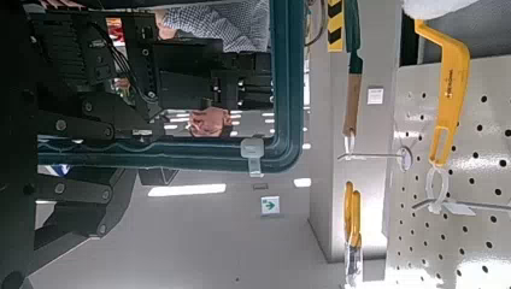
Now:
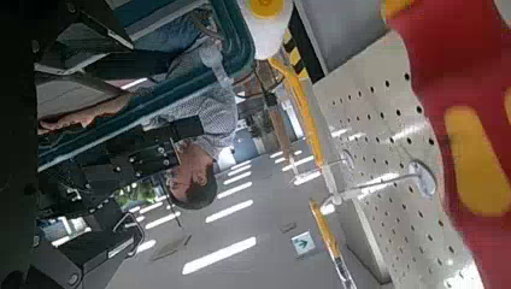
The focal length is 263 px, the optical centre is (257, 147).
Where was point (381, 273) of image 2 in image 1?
[332, 254]
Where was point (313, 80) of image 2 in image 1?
[403, 62]
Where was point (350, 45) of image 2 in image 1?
[488, 38]
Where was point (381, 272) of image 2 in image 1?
[332, 253]
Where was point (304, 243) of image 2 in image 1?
[271, 205]
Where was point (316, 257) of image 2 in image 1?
[277, 220]
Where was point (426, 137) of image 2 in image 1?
out of view
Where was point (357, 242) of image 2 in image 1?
[319, 220]
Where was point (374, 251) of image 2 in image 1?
[333, 233]
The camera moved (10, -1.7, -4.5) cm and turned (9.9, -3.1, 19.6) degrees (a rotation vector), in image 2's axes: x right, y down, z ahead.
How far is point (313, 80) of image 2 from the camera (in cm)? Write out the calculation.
In image 1: (403, 62)
Lens distortion: small
Without the rotation = (403, 62) rotated by (-9.9, 3.1, -19.6) degrees = (384, 63)
Parallax in x = 384 − 313 = 71 px
Pixels from centre = 384 − 257 = 127 px
Depth = (focal length × move right − pixels from centre × move ahead) ÷ parallax = (263 × 10 − 127 × (-4.5)) ÷ 71 = (2630 − (-571.5)) ÷ 71 = 3201.5 ÷ 71 = 45.1 cm
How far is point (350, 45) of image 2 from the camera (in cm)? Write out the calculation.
In image 1: (488, 38)
Lens distortion: small
Without the rotation = (488, 38) rotated by (-9.9, 3.1, -19.6) degrees = (453, 15)
Parallax in x = 453 − 350 = 103 px
Pixels from centre = 453 − 257 = 196 px
Depth = (focal length × move right − pixels from centre × move ahead) ÷ parallax = (263 × 10 − 196 × (-4.5)) ÷ 103 = (2630 − (-882)) ÷ 103 = 3512 ÷ 103 = 34.1 cm
